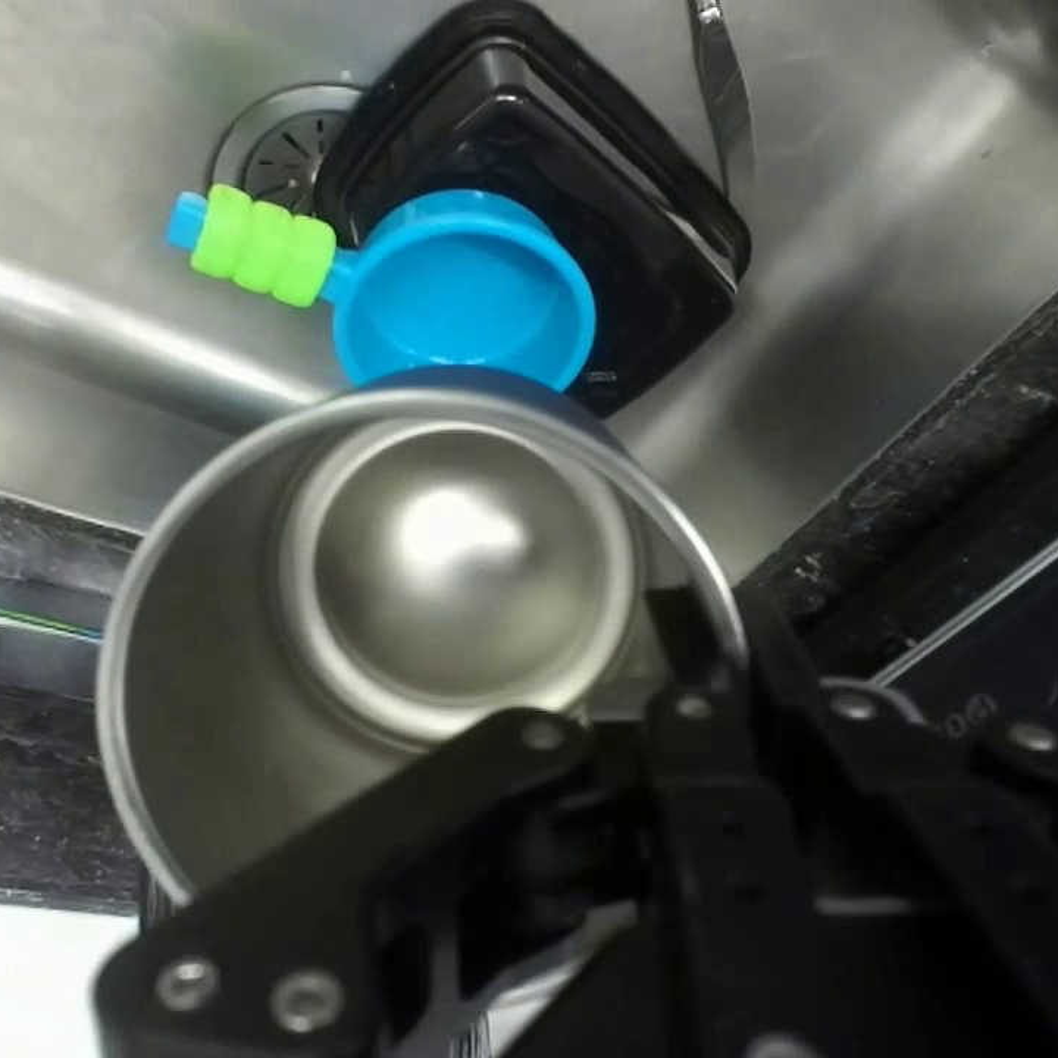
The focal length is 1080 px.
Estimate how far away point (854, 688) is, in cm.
13.3
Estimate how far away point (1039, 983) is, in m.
0.077
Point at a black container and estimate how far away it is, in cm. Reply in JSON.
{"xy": [494, 112], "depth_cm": 46.7}
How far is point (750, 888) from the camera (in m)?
0.089
